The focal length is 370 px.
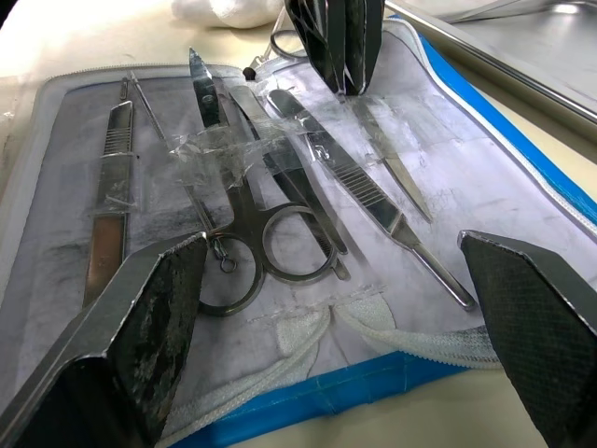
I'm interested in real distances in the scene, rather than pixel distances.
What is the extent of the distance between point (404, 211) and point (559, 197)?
0.046 meters

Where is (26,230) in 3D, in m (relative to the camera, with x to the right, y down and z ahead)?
(-0.081, 0.003, 0.108)

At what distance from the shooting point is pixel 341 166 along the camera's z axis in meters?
0.122

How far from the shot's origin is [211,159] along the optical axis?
0.411 feet

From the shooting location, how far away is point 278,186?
118mm

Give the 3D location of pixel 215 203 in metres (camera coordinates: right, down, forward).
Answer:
(-0.025, -0.005, 0.112)

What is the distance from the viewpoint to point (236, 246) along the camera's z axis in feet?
0.341

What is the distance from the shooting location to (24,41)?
0.213 m

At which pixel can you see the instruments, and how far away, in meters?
(279, 234), 0.106 meters

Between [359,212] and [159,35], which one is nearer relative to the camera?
[359,212]

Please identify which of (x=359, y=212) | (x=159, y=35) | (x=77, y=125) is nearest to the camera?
(x=359, y=212)

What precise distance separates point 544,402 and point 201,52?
0.668 feet

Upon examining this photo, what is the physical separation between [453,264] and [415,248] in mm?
10

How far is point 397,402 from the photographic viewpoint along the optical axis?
0.077 meters

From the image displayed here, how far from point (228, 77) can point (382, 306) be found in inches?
5.08

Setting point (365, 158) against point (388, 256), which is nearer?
point (388, 256)

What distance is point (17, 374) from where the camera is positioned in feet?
0.259

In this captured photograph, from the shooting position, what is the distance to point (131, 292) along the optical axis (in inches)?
2.49
